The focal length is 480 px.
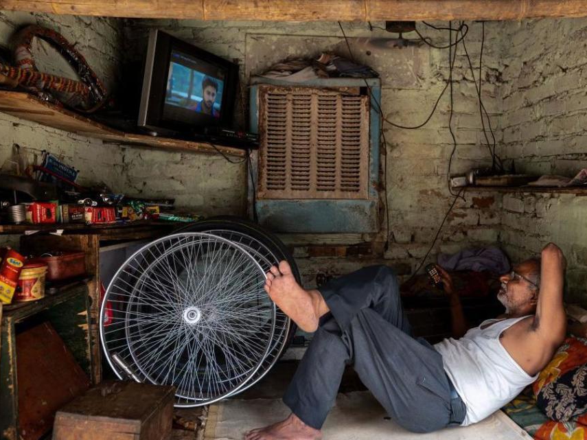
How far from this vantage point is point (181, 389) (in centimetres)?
254

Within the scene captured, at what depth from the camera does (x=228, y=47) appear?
3505 millimetres

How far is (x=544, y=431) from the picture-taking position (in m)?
2.06

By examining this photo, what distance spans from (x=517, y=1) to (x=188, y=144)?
1.97 meters

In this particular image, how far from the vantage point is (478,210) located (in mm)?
3687

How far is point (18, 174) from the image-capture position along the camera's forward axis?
7.90 ft

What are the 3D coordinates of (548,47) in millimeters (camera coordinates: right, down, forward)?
(1674, -1137, 3092)

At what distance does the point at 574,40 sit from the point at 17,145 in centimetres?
318

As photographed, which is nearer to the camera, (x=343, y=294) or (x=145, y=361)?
(x=343, y=294)

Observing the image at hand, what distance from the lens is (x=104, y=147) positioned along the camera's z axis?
3329 mm

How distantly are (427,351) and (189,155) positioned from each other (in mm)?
2222

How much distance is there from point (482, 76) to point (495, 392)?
96.2 inches

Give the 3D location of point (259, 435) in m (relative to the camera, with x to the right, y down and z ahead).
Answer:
(-0.16, 0.99, 2.20)

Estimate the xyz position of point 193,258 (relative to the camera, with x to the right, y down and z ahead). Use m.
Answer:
(-0.60, 0.23, 2.88)

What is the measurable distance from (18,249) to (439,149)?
2.86 m

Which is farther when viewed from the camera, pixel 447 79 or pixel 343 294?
pixel 447 79

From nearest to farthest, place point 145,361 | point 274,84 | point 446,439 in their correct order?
point 446,439, point 145,361, point 274,84

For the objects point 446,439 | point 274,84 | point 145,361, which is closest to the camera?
point 446,439

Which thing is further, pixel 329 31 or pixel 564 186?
pixel 329 31

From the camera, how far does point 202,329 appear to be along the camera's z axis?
2.58 m

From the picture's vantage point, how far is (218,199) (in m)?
3.56

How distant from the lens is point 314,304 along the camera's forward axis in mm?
2164

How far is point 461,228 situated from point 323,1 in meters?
2.30
